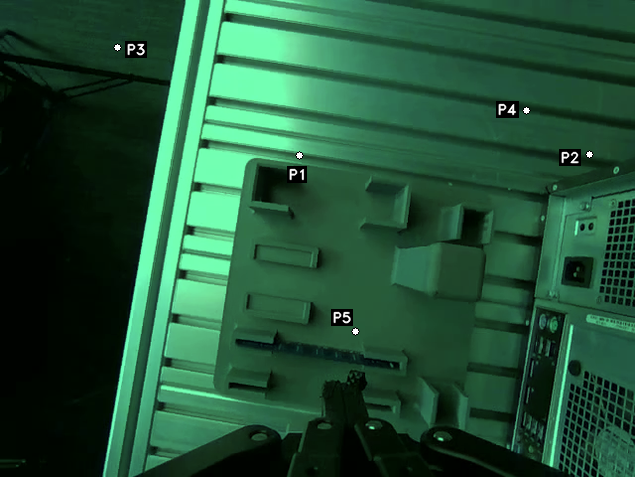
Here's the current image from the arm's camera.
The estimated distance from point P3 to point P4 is one thousand two hundred eighty-two millimetres.
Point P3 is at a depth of one thousand two hundred seventeen millimetres.
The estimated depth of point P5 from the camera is three hundred forty-four millimetres.
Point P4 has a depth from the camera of three hundred fifty-nine millimetres.
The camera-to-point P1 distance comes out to three hundred fifty-seven millimetres.
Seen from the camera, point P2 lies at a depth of three hundred fifty-three millimetres.
